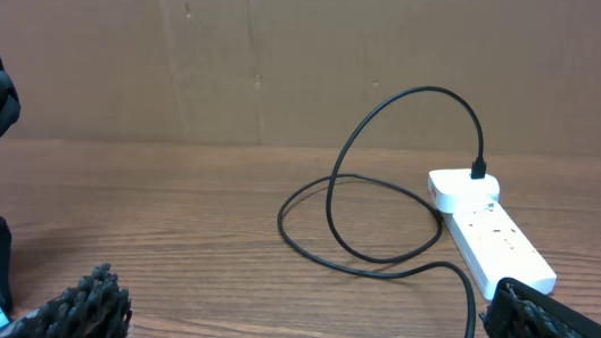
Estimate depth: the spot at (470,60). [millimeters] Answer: The camera is 537 millimeters from the spot at (470,60).
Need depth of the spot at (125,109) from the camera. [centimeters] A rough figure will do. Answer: The camera is 67 centimeters from the spot at (125,109).
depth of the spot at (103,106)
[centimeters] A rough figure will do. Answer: Approximately 67 centimeters.
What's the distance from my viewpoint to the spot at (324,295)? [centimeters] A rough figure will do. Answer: Close to 34 centimeters.
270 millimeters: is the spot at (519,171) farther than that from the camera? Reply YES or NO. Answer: YES
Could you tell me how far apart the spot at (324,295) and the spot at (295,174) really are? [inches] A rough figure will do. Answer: It comes to 9 inches.
